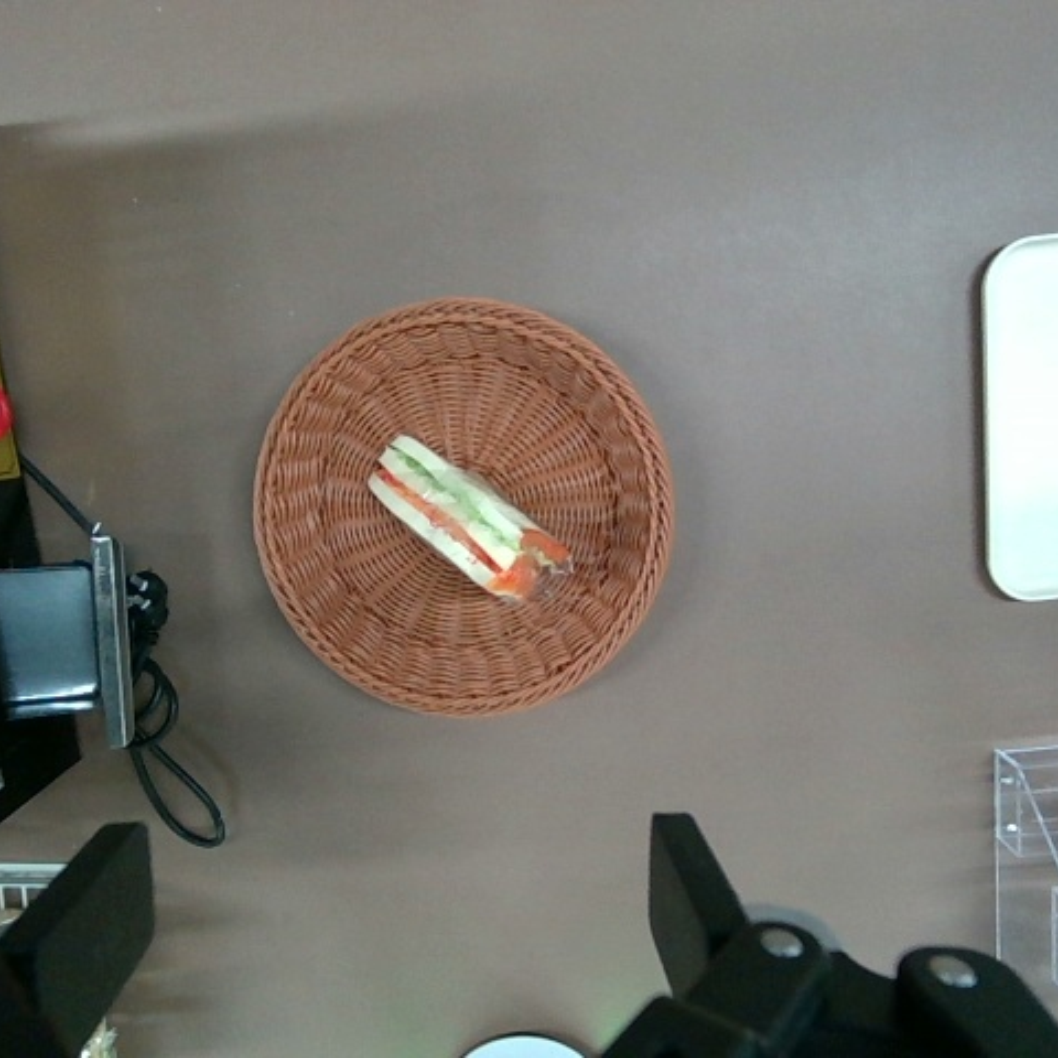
The depth at the basket is 63 centimeters.
The real-world width of the basket is close to 29 centimeters.
